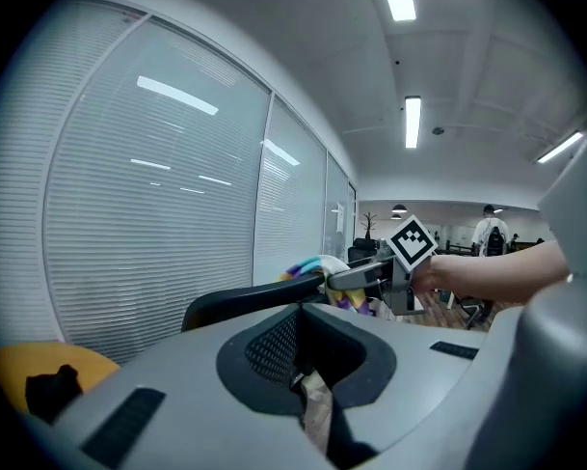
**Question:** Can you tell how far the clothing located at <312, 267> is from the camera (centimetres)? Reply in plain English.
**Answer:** The distance from the camera to the clothing located at <312, 267> is 23.9 centimetres.

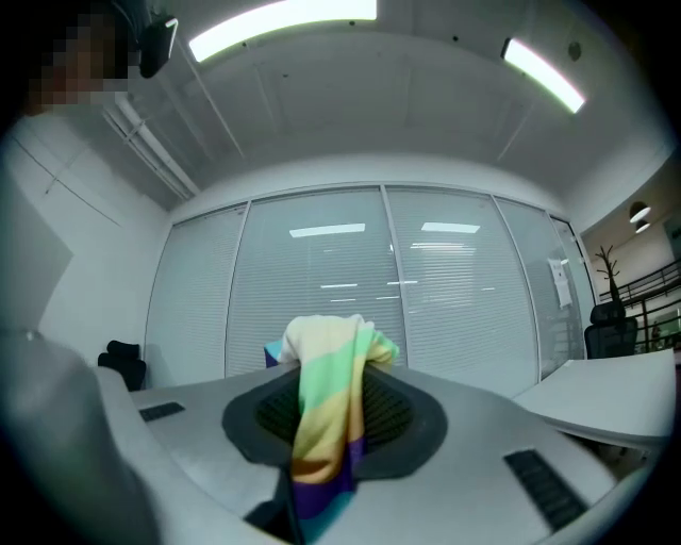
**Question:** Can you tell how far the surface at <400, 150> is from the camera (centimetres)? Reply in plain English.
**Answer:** The distance from the camera to the surface at <400, 150> is 125.0 centimetres.

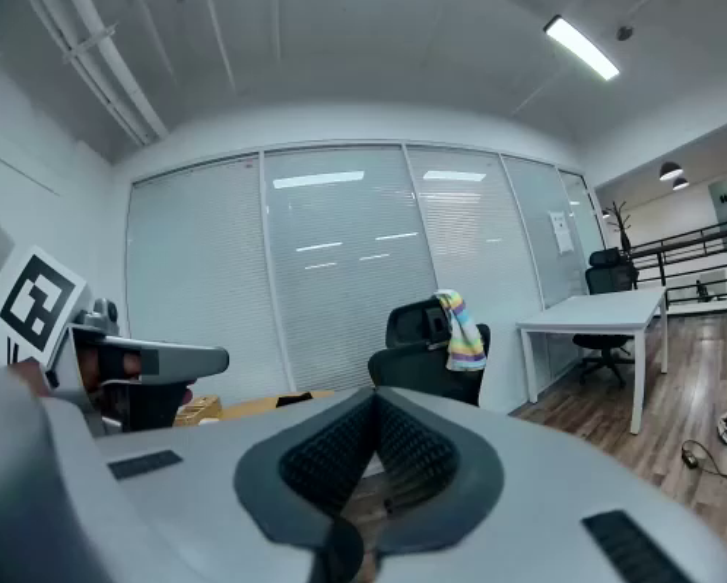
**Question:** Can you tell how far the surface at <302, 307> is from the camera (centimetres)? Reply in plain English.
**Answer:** The distance from the camera to the surface at <302, 307> is 131.5 centimetres.

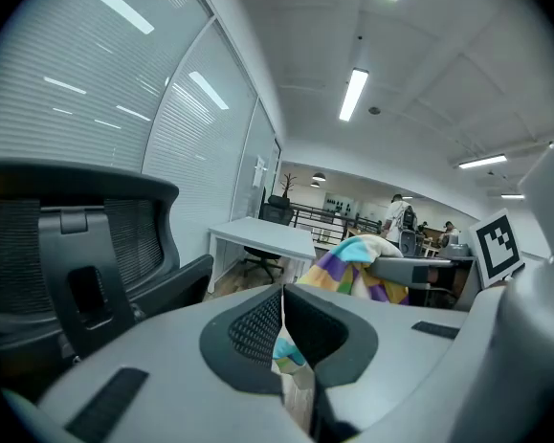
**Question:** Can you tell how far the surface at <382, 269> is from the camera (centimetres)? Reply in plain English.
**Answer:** The distance from the camera to the surface at <382, 269> is 14.2 centimetres.

